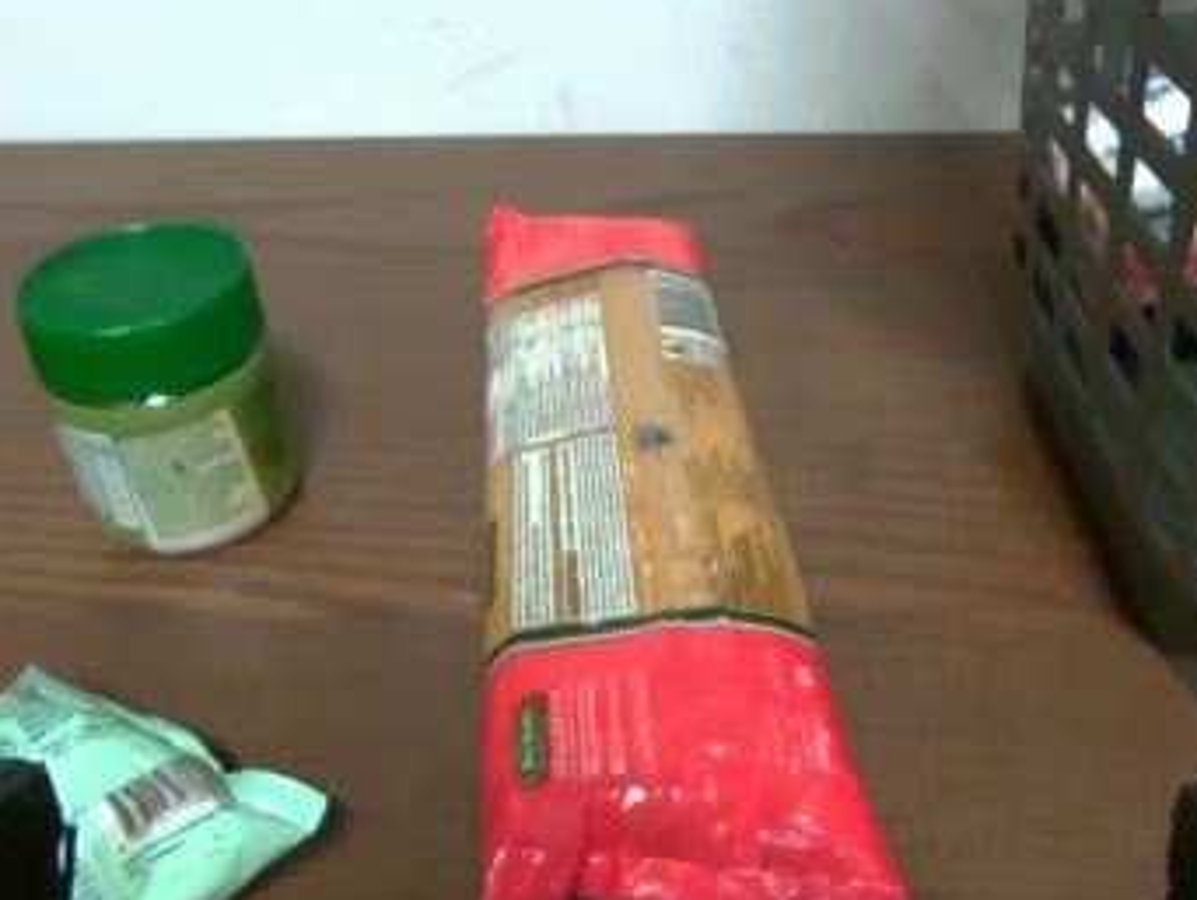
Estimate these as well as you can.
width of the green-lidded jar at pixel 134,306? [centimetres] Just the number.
6.1
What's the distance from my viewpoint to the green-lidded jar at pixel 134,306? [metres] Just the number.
0.316
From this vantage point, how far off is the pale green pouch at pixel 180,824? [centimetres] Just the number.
24.0
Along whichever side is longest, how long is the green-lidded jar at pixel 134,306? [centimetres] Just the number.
9.9
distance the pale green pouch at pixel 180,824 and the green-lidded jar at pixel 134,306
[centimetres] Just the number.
14.6
